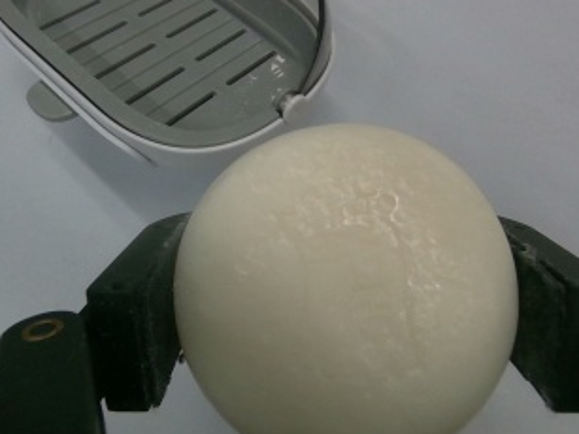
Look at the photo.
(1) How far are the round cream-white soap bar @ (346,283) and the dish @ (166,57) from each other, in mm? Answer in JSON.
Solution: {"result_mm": 122}
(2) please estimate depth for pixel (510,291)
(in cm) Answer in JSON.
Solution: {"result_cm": 7.3}
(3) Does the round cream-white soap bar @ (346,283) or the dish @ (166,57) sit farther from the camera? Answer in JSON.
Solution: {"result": "dish"}
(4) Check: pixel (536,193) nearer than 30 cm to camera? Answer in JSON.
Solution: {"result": true}
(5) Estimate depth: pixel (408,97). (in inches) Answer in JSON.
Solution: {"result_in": 7.0}
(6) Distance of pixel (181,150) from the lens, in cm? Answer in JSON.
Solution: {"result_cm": 12.2}
